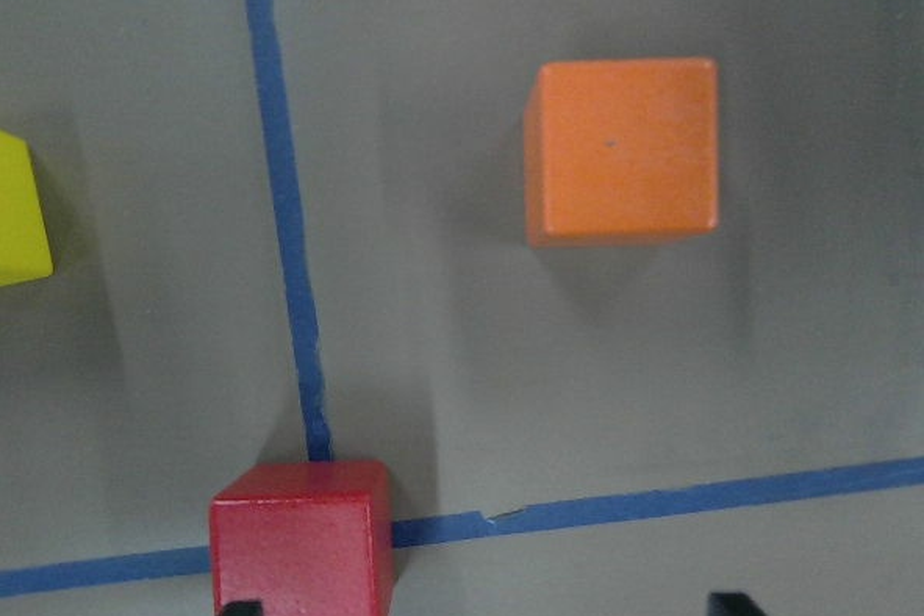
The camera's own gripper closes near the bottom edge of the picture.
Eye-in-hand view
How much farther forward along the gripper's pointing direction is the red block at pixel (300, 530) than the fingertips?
0.053m
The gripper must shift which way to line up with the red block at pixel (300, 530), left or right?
Left
